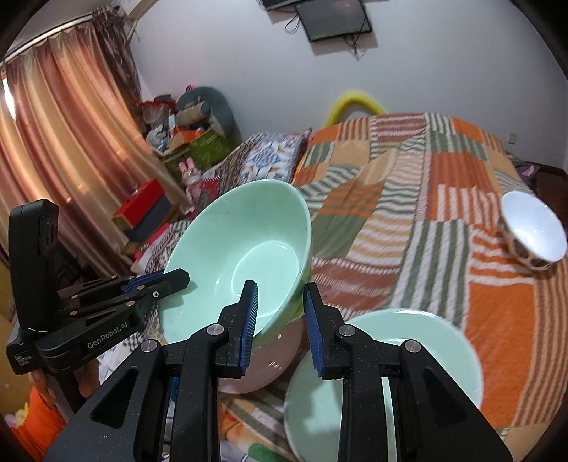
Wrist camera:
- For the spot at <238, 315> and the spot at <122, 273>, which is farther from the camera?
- Between the spot at <238, 315> and the spot at <122, 273>, the greater distance from the camera belongs to the spot at <122, 273>.
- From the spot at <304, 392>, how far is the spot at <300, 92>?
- In the real scene, the spot at <304, 392> and the spot at <300, 92> are separated by 153.6 centimeters, point to point.
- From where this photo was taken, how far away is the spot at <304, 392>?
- The spot at <304, 392> has a depth from the camera of 17.3 centimeters.
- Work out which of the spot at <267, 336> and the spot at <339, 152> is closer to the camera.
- Checking the spot at <267, 336> against the spot at <339, 152>, the one with less depth is the spot at <267, 336>.
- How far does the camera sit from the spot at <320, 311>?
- The spot at <320, 311> appears at a camera distance of 9.0 centimeters.
